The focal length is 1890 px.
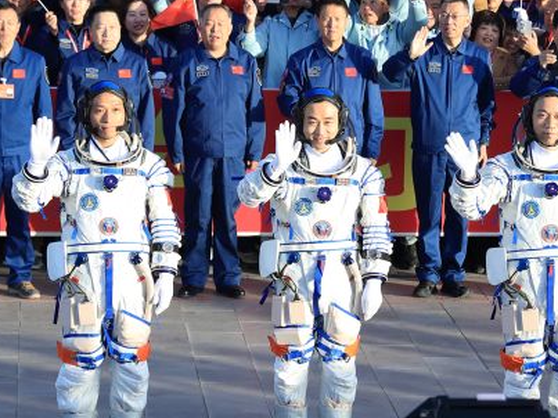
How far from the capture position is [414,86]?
11801 mm

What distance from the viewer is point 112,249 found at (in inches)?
329

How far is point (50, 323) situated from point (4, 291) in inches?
34.7

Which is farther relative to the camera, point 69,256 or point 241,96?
point 241,96

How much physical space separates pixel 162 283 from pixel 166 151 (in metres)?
4.06

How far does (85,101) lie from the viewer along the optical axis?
8.49 metres

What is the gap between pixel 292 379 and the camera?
27.8ft

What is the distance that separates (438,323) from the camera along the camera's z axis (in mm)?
11405

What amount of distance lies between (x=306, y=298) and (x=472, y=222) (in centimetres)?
430

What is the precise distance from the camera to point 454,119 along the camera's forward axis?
11784 millimetres

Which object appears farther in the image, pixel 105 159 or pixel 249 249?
pixel 249 249

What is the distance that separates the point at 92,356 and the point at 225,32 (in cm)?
360

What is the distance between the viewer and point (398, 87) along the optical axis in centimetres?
1245

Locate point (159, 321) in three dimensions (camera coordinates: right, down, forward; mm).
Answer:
(-708, 670, 11308)

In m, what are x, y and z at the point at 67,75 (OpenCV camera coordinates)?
(-1.30, -0.82, 11.64)

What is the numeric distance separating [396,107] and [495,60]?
2.49 ft

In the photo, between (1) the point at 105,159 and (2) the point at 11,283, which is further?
(2) the point at 11,283

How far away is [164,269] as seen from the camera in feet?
27.5

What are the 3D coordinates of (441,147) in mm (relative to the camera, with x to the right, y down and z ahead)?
(1015, -386, 11846)

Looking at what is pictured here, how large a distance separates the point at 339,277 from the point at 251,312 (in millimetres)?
3106

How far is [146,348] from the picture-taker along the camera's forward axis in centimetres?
841
